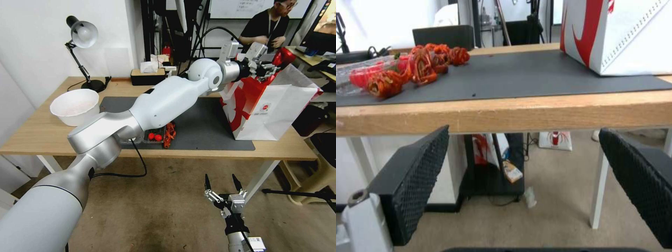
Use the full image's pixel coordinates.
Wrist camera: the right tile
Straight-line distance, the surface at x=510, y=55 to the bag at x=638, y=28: 35.1 cm.
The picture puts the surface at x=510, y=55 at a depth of 54.2 cm.
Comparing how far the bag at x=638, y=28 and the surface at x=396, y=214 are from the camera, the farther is the bag at x=638, y=28.
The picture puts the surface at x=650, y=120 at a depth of 17.9 cm.
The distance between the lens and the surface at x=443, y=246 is 97.8 cm.
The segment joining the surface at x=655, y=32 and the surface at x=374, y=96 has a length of 39.2 cm.
